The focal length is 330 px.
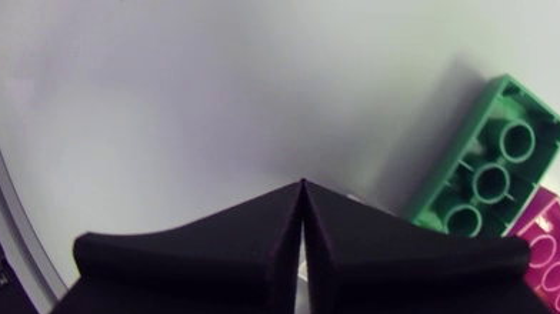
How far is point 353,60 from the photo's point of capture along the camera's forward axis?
0.12 meters

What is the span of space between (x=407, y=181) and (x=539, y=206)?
5.1 cm

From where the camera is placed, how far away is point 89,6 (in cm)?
15.9

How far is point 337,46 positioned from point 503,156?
0.240 feet

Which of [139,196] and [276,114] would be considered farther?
[139,196]

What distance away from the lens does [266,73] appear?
5.05 inches

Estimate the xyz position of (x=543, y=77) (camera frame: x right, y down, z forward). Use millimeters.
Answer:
(101, -26, 92)

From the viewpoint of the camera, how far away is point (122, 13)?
0.493 feet

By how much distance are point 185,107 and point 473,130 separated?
0.12 metres

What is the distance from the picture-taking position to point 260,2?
12.4cm

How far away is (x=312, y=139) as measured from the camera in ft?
0.41

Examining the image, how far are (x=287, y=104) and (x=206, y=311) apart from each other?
0.306ft

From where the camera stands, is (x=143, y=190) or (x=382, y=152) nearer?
(x=382, y=152)

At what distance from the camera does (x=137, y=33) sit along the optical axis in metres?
0.15

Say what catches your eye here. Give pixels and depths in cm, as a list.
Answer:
- magenta brick [555,256]: 8.4 cm

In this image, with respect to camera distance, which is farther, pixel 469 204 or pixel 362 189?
pixel 362 189

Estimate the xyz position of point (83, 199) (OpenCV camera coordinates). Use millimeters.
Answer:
(-125, 32, 181)

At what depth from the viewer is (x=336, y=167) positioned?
0.410 ft
